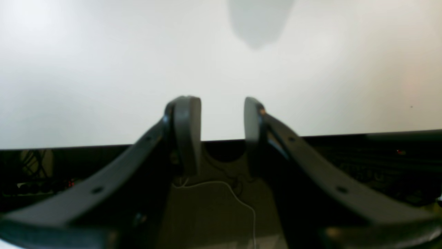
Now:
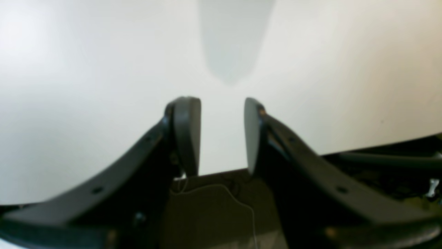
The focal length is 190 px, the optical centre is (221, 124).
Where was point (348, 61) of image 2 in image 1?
[377, 40]
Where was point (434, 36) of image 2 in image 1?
out of view
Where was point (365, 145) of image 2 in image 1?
[391, 130]
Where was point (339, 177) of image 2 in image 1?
on the gripper
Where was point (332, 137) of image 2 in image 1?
[356, 118]
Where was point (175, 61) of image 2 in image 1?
[197, 18]
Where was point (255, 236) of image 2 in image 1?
[254, 238]
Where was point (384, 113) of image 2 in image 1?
[412, 99]
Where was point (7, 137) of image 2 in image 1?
[15, 77]
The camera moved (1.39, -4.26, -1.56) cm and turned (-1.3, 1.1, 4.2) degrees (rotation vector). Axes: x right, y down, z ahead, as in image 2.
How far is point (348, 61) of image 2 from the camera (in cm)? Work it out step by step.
Match in image 1: (377, 40)
Lens distortion: small
Without the rotation = (377, 40) rotated by (1.3, -1.1, -4.2) degrees = (366, 25)
Shift in y = 25 - 61 = -36 px
Pixels from centre = 25 - 124 = -99 px
Depth = (focal length * move down - pixels from centre * move ahead) / shift = (190 * (-4.26) - (-99) * (-1.56)) / (-36) = (-809.4 - 154.44) / (-36) = -963.84 / (-36) = 26.8 cm
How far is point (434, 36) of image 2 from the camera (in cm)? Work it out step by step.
Match in image 1: out of view, so can't triangulate
Depth ≈ 31.3 cm
